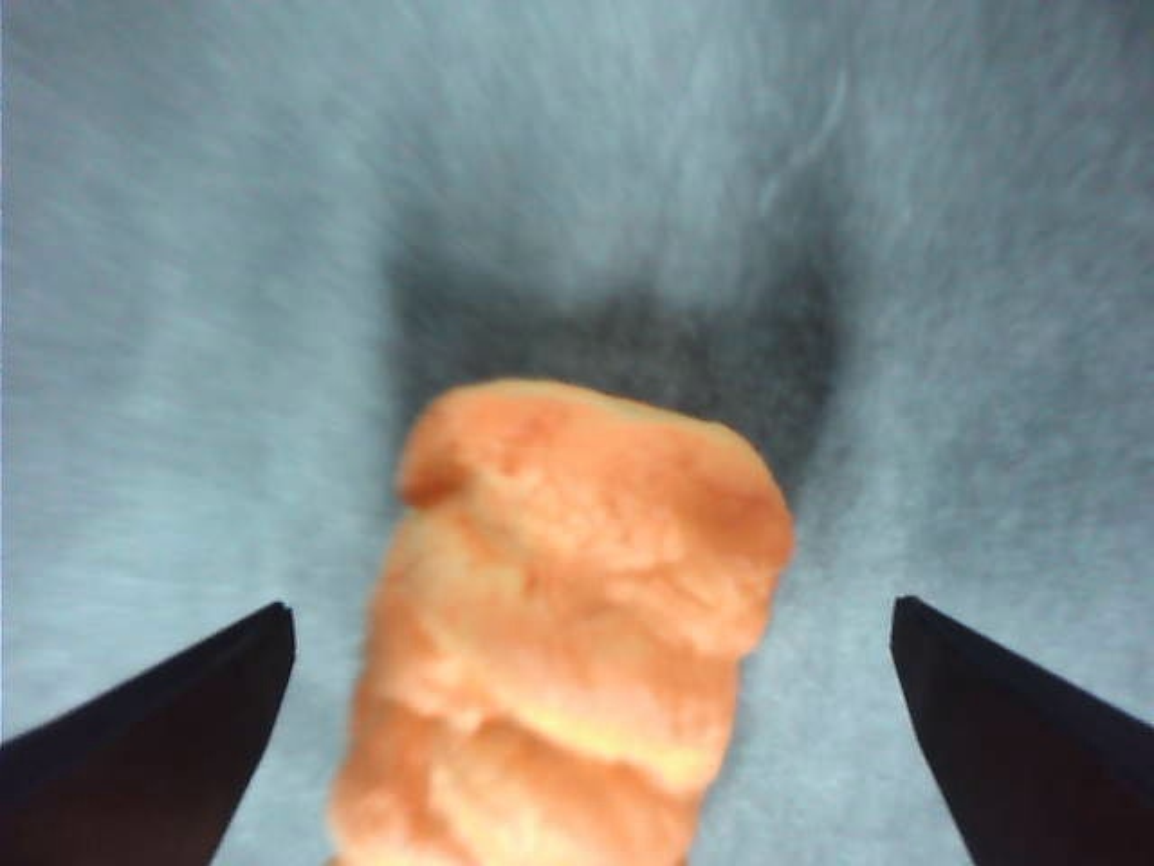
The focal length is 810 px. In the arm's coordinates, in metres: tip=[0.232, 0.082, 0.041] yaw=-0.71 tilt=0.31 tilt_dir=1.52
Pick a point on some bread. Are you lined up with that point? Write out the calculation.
Bread: pixel (568, 614)
Spot straight below the gripper: (598, 625)
Error right in the image ≈ -0.002 m
Error up in the image ≈ 0.008 m
Image right, in the arm's axes = (cos(yaw), sin(yaw)) = (cos(-0.71), sin(-0.71)) = (0.758, -0.652)
Image up, in the arm's axes = (-sin(yaw), cos(yaw)) = (0.652, 0.758)
Move = error right × image right + error up × image up = -0.002 × (0.758, -0.652) + 0.008 × (0.652, 0.758) = (0.004, 0.007) m
New position = tip + move = (0.232, 0.082) + (0.004, 0.007) = (0.236, 0.089) m
Distance to move = √(0.004² + 0.007²) = 0.008 m
Lined up (within 0.02 m)? 0.008 < 0.02, so yes
